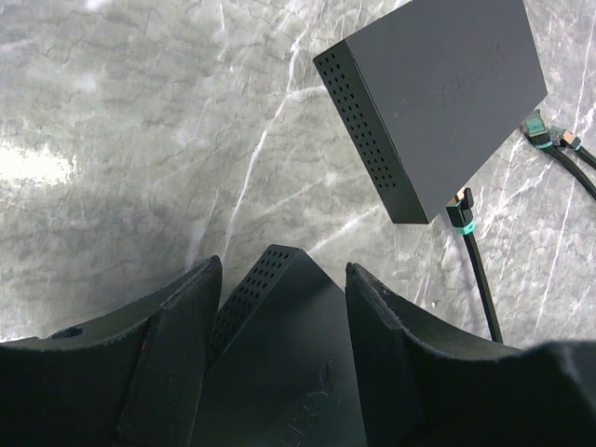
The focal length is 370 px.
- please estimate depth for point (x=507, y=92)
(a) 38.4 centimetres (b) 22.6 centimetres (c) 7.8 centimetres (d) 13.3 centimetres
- b
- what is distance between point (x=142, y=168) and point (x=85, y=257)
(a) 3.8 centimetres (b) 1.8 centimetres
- a
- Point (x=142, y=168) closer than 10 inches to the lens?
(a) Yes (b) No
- a
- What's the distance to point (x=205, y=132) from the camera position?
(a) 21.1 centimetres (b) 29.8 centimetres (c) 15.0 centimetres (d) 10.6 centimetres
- c
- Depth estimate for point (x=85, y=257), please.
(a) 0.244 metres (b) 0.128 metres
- b
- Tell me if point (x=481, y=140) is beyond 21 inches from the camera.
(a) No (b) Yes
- a
